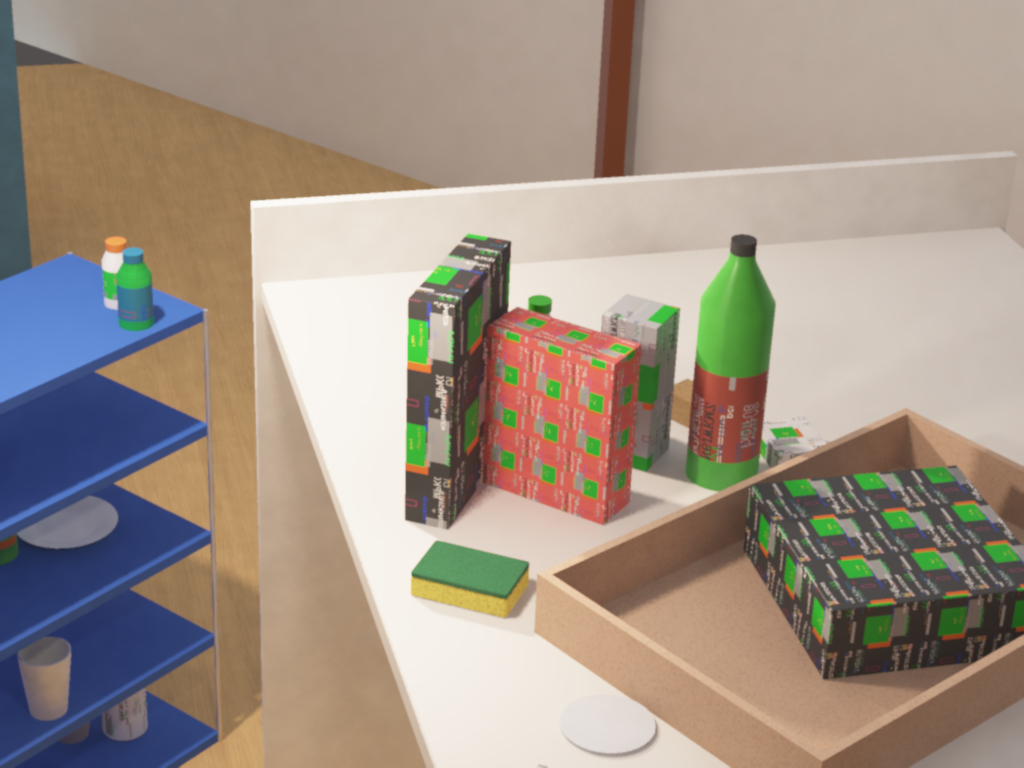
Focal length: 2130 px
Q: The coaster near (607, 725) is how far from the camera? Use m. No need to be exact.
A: 2.1m.
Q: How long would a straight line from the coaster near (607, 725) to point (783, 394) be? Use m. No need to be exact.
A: 0.8m or so.
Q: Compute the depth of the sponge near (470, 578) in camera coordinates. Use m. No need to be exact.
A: 2.3m.
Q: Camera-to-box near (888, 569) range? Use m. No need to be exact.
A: Its depth is about 2.2m.
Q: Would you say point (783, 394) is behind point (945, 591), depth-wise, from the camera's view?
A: Yep.
